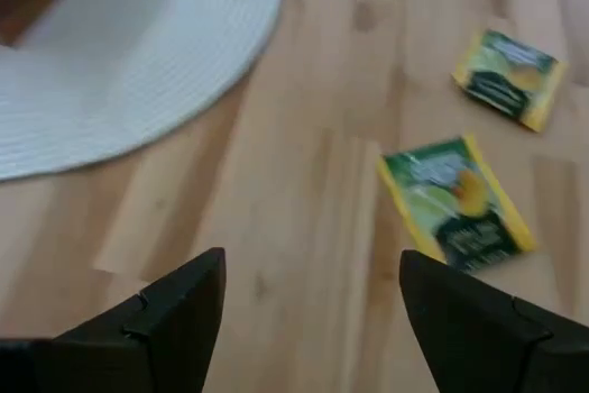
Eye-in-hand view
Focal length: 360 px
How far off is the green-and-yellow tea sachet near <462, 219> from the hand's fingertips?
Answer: 124 mm
